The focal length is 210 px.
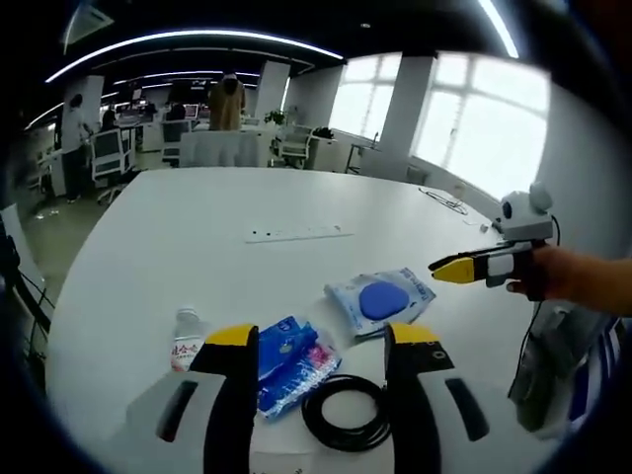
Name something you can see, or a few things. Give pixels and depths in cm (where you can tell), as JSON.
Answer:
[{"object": "black cable coil", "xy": [345, 414]}, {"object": "flush socket strip", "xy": [296, 235], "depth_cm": 50.4}, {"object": "blue snack packet", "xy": [289, 361], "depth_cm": 21.4}, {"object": "wipes pack", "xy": [383, 299], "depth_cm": 35.8}, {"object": "water bottle", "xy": [184, 338]}]

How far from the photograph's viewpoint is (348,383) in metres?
0.21

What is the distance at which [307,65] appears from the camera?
14.082ft

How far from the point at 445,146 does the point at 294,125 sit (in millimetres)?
2239

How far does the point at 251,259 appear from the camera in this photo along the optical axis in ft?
1.29

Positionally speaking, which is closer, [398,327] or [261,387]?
[398,327]

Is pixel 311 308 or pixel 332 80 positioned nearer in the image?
pixel 311 308

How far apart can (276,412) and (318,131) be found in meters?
3.68

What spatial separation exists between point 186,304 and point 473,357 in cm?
52.0

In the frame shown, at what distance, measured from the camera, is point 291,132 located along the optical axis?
9.852 feet

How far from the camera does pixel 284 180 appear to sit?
0.85 metres

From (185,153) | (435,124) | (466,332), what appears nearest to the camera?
(466,332)

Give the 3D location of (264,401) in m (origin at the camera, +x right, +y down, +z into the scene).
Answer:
(-0.063, 0.180, 0.166)

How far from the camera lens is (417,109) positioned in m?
2.30

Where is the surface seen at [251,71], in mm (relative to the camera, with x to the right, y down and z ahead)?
(-1992, -4607, 4272)

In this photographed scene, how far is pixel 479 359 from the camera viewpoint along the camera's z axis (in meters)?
0.26

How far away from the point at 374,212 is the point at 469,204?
1918 mm

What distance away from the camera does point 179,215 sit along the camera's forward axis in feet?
1.49
